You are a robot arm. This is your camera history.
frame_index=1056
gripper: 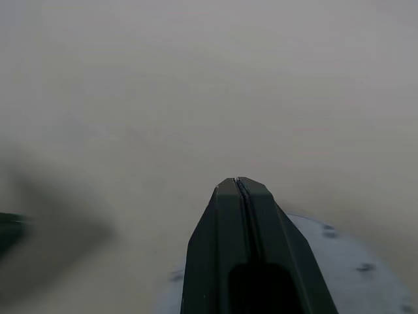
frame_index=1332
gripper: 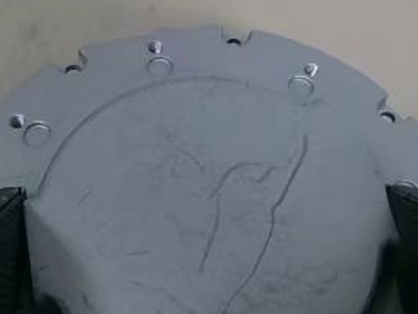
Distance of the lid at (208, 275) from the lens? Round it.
9 centimetres
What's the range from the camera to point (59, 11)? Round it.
16 centimetres
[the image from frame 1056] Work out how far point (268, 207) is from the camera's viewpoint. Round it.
7 centimetres
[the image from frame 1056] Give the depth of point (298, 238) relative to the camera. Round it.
7 centimetres
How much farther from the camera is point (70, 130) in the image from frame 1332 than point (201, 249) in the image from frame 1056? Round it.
4 centimetres
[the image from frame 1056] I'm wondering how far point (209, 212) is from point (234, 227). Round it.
1 centimetre
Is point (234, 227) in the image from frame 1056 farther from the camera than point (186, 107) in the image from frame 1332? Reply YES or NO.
NO
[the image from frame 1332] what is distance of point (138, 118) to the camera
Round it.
10 centimetres
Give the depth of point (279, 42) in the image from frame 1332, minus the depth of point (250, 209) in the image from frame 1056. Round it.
5 centimetres
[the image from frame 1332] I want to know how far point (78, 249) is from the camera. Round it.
9 centimetres
